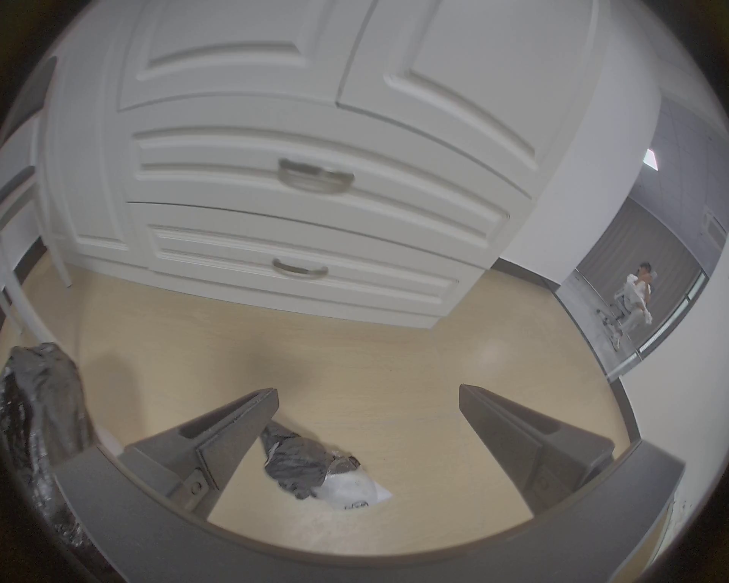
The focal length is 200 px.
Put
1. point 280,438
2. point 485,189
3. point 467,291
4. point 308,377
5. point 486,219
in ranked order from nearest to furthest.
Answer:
point 280,438 → point 485,189 → point 486,219 → point 308,377 → point 467,291

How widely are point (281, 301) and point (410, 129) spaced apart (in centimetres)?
43.1

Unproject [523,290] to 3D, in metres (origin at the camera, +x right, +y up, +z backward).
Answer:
(1.089, 0.008, -1.124)

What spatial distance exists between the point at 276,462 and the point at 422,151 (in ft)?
1.531

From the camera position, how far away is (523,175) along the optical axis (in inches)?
10.22

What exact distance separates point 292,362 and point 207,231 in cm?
31.8

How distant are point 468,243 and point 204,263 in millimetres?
550

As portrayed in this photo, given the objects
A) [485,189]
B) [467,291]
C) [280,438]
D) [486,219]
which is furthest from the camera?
[467,291]

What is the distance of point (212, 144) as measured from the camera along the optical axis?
19.8 centimetres

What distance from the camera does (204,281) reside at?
1.280ft

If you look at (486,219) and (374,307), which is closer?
(486,219)

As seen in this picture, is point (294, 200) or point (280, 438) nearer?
point (280, 438)

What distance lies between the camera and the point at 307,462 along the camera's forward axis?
20.6cm

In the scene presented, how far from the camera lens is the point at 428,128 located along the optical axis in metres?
0.217

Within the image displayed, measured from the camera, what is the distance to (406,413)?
1.280 ft

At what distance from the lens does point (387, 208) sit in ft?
0.991

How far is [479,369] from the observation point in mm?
539

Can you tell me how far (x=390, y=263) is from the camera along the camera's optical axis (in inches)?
15.31

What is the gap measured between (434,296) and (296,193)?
0.380 m

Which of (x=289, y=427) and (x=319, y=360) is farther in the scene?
(x=319, y=360)

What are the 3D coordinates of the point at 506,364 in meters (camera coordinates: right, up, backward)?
(0.508, -0.258, -0.585)

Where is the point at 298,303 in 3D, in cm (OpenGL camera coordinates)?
(-16.1, -2.7, -46.5)

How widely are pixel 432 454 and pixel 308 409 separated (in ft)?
0.916
